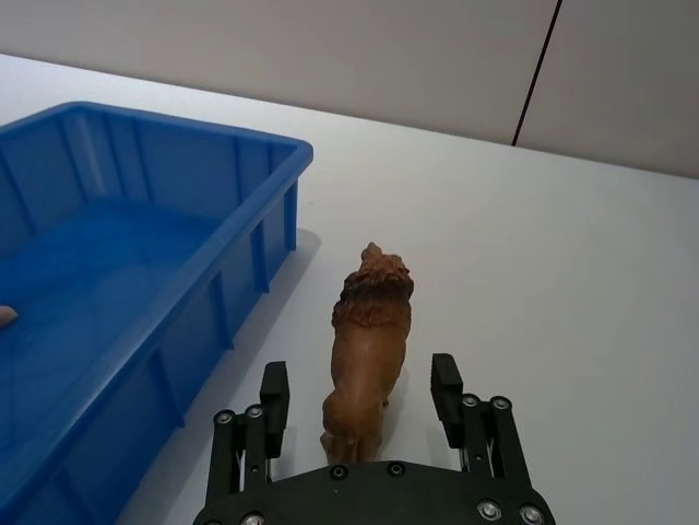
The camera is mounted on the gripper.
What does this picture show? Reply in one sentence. A black robot gripper is positioned around a brown lion-like figurine on a white surface, next to a blue plastic bin.
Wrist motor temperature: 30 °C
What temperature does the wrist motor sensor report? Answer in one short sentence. The wrist motor temperature is 30 °C.
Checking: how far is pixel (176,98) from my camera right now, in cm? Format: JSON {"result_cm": 52.3}
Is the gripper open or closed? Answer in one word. Open
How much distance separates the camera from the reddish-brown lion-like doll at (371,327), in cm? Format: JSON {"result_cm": 17.3}
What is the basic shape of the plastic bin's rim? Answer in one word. Rectangular
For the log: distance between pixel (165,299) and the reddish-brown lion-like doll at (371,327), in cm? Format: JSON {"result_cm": 7.8}
